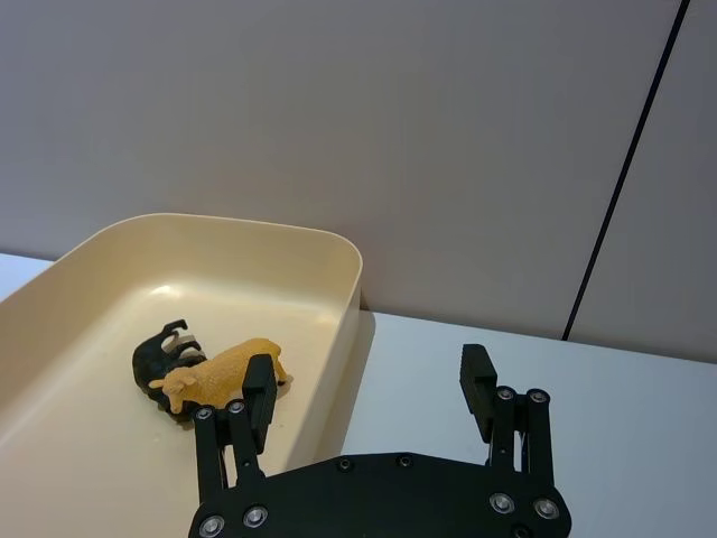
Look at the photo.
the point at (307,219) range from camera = 15.0 in
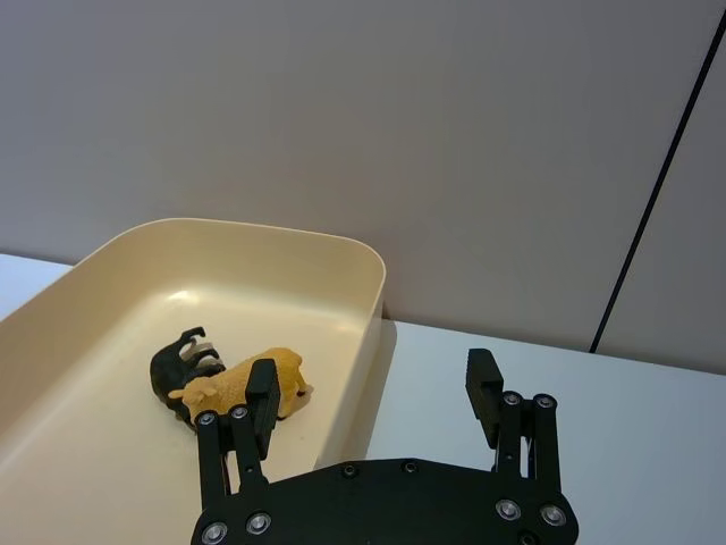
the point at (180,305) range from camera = 16.8 in
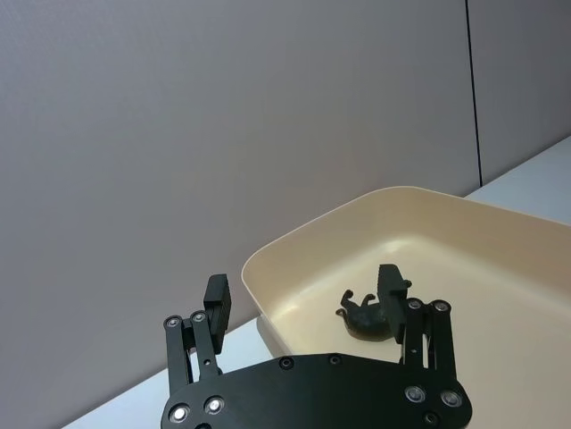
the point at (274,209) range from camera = 16.1 in
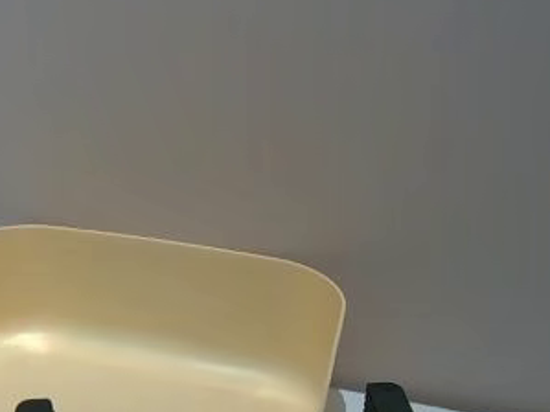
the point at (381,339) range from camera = 17.4 in
